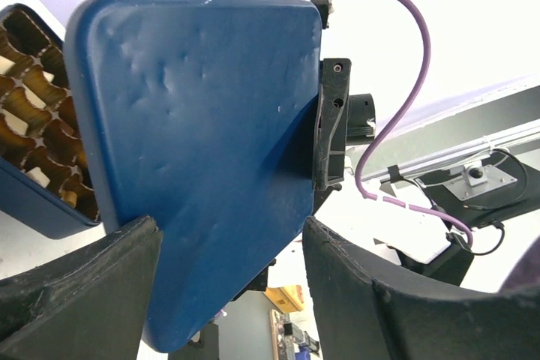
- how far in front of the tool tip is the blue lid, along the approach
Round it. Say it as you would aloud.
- Five centimetres
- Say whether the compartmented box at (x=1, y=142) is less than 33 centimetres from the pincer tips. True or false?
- True
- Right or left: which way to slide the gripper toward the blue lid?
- Left
